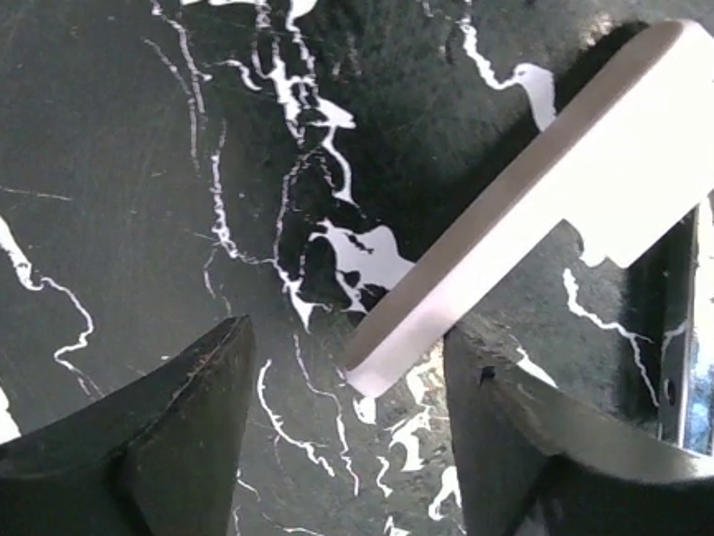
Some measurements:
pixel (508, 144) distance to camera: 6.0 in
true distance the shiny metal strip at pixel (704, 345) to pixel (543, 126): 2.4 in
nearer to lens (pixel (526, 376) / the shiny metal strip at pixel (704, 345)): pixel (526, 376)
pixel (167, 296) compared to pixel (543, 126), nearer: pixel (543, 126)
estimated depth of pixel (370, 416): 7.1 in
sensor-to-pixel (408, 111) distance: 6.0 in
